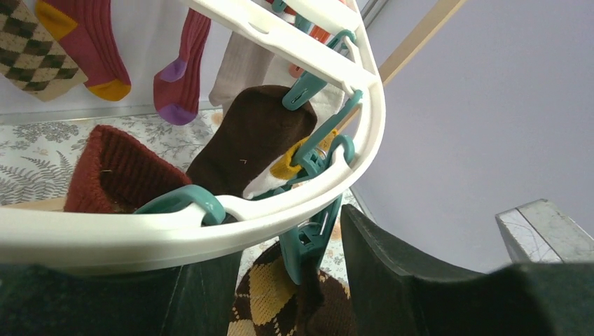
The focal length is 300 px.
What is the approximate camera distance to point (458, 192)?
629 mm

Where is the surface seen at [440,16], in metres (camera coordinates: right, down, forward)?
(0.175, -0.192, 0.369)

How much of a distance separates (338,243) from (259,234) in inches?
23.12

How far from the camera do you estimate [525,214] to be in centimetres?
13.7

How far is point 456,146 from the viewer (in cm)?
61.4

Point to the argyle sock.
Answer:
[270,300]

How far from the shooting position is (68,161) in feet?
1.559

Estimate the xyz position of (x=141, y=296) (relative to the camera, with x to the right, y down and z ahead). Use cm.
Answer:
(-2.7, 2.1, 5.1)

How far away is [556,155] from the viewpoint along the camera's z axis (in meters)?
0.499

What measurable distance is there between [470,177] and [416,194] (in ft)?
0.415

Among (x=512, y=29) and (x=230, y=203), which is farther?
(x=512, y=29)

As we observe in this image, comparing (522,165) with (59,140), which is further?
(522,165)

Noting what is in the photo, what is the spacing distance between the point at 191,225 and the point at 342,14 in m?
0.184

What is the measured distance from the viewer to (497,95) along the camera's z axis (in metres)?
0.544

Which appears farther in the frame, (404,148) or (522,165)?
(404,148)

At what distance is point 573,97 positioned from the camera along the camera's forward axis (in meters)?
0.470

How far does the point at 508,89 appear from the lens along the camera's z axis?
53.1 cm

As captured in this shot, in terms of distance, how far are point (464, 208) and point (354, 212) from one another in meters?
0.599
